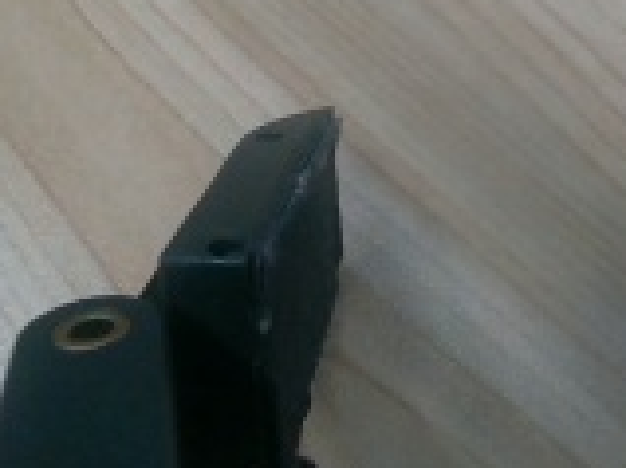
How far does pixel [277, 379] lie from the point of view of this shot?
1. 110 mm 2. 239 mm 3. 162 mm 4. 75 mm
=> 4.
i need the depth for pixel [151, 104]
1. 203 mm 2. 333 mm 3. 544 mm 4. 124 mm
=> 4.
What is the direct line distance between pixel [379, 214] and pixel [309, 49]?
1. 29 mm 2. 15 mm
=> 1.
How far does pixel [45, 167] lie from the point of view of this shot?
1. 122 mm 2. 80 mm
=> 1.
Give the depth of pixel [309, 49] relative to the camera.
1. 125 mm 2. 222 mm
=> 1.
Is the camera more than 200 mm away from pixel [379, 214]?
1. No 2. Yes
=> 1.
